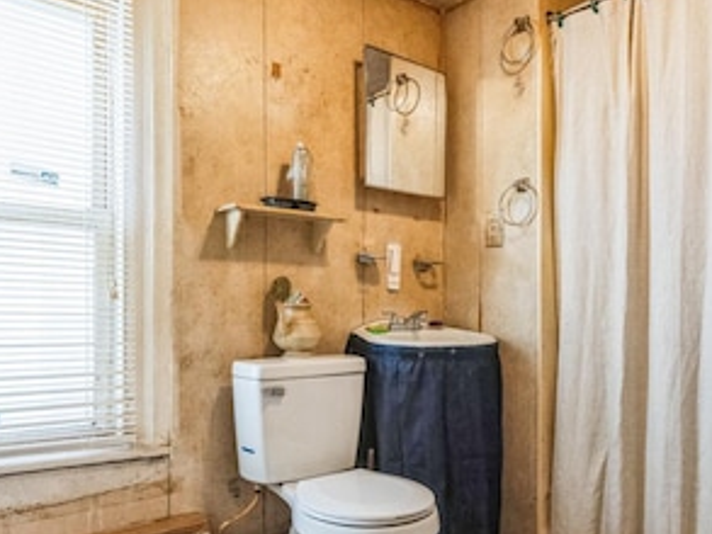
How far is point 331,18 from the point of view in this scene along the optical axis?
2.30 m

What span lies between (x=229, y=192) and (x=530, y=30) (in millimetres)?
1275

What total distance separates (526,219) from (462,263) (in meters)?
0.36

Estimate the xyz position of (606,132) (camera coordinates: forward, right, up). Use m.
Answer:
(1.96, 0.87, 0.46)

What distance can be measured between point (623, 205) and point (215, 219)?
1349 mm

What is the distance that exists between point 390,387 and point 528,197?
35.0 inches

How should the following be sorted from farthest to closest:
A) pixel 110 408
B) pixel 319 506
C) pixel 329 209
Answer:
pixel 329 209 > pixel 110 408 > pixel 319 506

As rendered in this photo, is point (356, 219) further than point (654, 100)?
Yes

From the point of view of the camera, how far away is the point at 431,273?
8.19 ft

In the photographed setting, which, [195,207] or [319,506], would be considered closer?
[319,506]

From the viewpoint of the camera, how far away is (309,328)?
6.59 ft

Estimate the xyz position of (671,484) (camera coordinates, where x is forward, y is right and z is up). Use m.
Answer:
(1.66, 0.98, -0.67)

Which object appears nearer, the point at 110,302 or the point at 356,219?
the point at 110,302

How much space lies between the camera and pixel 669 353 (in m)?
1.70

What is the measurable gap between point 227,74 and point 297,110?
0.27 meters

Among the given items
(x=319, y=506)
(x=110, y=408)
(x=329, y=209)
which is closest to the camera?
(x=319, y=506)

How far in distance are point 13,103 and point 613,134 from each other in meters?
1.82

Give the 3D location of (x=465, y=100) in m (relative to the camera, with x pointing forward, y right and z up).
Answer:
(2.48, 0.48, 0.70)

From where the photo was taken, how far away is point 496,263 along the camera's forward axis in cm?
228

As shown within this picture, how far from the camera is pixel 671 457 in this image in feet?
5.46

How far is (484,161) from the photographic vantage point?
2.37m

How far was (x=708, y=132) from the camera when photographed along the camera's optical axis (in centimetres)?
166

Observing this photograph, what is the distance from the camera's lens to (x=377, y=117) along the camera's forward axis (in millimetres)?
2325
